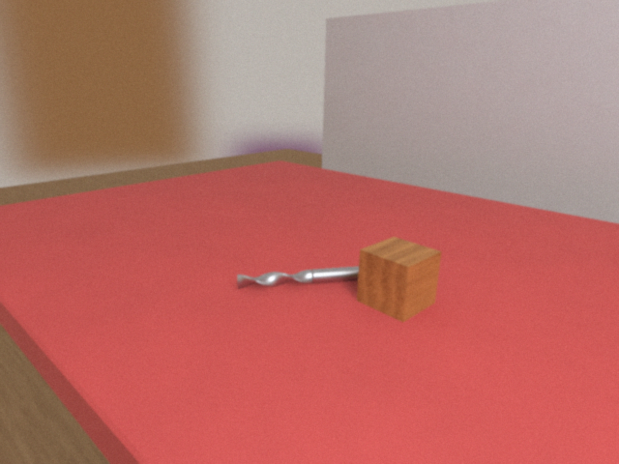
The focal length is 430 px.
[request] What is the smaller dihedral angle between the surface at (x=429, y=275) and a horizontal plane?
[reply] 90 deg
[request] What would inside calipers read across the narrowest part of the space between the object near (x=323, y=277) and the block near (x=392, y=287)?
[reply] 13 mm
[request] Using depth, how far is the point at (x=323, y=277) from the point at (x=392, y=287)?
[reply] 63 mm
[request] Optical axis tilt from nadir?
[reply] 71 deg
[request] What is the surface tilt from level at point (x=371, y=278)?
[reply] 90 deg
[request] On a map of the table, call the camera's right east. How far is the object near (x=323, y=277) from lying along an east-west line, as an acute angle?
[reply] 11 deg
